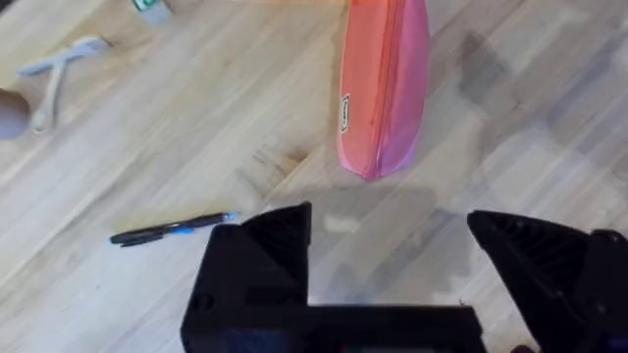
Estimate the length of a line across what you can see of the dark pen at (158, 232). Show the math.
True size ≈ 14.5 cm
Edge pixels: (111, 243), (236, 216)
Size in pixels = sqrt((236 - 111)^2 + (243 - 216)^2) = 128 px
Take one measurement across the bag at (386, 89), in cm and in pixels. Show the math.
True size ≈ 7.7 cm
Edge pixels: (341, 87), (426, 91)
Size in pixels = sqrt((426 - 341)^2 + (91 - 87)^2) = 85 px
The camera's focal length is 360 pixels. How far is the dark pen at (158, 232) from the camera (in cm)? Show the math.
Depth = focal length * true size / size in pixels = 360 * 14.5 / 128 = 40.8 cm
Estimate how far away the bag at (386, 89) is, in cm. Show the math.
Depth = focal length * true size / size in pixels = 360 * 7.7 / 85 = 32.6 cm
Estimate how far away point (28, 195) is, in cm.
41.1
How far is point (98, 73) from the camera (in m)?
0.41
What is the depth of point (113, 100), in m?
0.41
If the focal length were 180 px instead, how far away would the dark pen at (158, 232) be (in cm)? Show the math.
Depth = focal length * true size / size in pixels = 180 * 14.5 / 128 = 20.4 cm
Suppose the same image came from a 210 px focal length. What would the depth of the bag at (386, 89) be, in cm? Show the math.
Depth = focal length * true size / size in pixels = 210 * 7.7 / 85 = 19.0 cm
